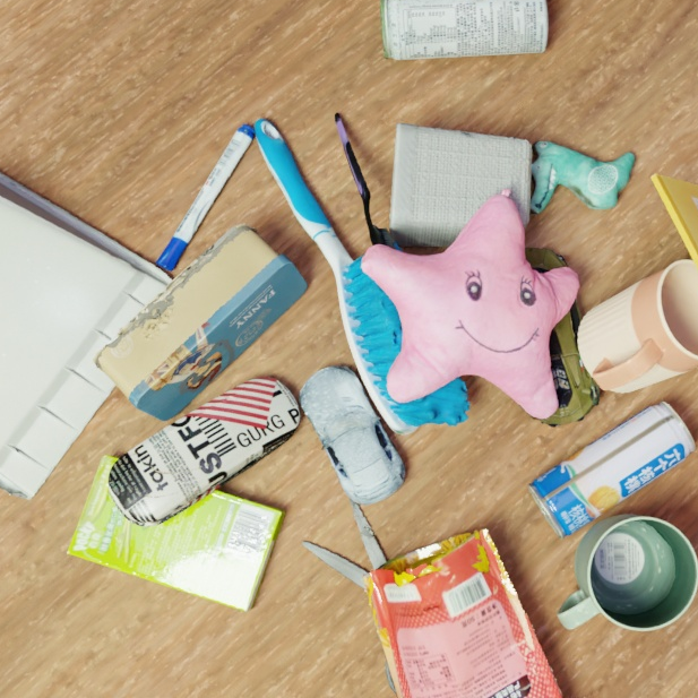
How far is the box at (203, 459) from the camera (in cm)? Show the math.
Edge pixels: (118, 508), (293, 393)
True size ≈ 16.9 cm
Size in pixels = √((293 - 118)² + (508 - 393)²) = 209 px
Focal length ≈ 1040 px
Distance from the camera = focal length · true size / size in pixels = 1040 · 16.9 / 209 = 84.1 cm
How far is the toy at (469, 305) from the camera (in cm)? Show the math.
Edge pixels: (507, 190), (508, 396)
True size ≈ 16.1 cm
Size in pixels = √((508 - 507)² + (396 - 190)²) = 206 px
Distance from the camera = focal length · true size / size in pixels = 1040 · 16.1 / 206 = 81.3 cm
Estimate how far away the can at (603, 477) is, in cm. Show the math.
Edge pixels: (542, 514), (684, 422)
True size ≈ 14.0 cm
Size in pixels = √((684 - 542)² + (514 - 422)²) = 169 px
Distance from the camera = focal length · true size / size in pixels = 1040 · 14.0 / 169 = 86.2 cm
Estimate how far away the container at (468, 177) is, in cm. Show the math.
Edge pixels: (391, 185), (531, 185)
True size ≈ 11.9 cm
Size in pixels = 531 - 391 = 140 px
Distance from the camera = focal length · true size / size in pixels = 1040 · 11.9 / 140 = 88.4 cm
